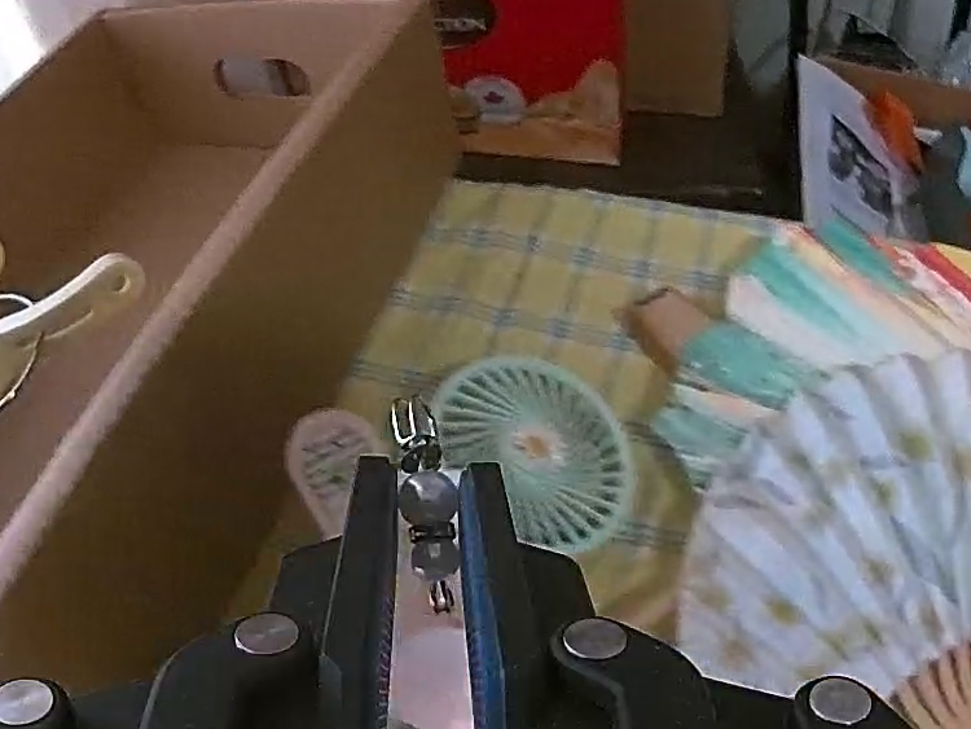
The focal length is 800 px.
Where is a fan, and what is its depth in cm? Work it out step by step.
Position in the image: (518, 411)
Endpoints: (465, 368), (618, 526)
Apparent size = sqrt((618 - 465)**2 + (526 - 368)**2) = 220 px
Real size ~ 8.2 cm
Depth = focal length * real size / apparent size = 800 * 8.2 / 220 = 29.8 cm
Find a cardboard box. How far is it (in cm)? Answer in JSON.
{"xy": [101, 534], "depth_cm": 22.2}
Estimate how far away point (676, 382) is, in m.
0.314
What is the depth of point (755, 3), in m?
0.984
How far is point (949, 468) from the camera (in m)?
0.255
